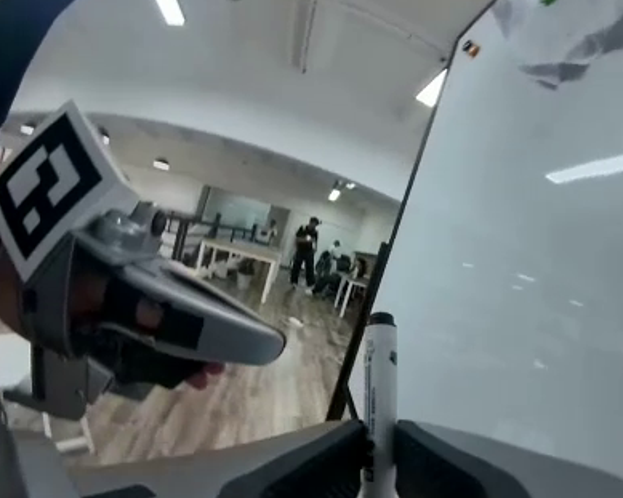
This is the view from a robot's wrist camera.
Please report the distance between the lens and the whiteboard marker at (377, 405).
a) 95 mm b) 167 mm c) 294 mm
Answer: a)
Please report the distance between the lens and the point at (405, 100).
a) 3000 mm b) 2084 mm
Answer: a)
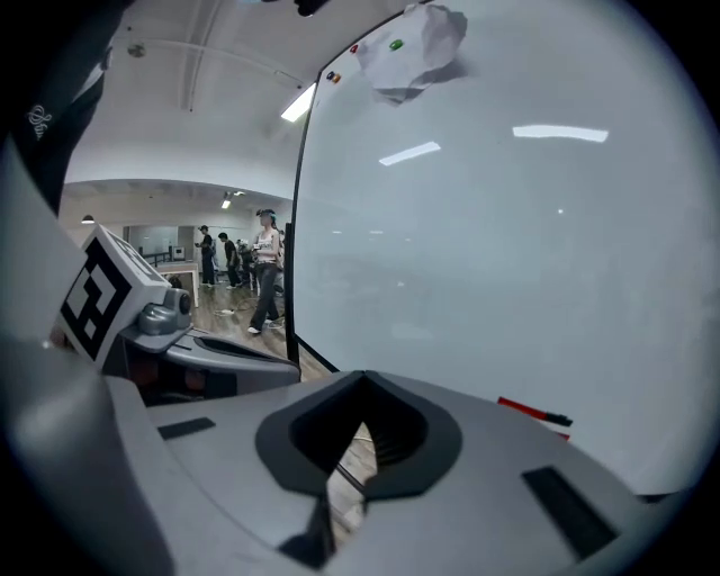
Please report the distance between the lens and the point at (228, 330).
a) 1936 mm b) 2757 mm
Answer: a)
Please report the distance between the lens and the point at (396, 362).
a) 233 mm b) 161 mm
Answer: a)
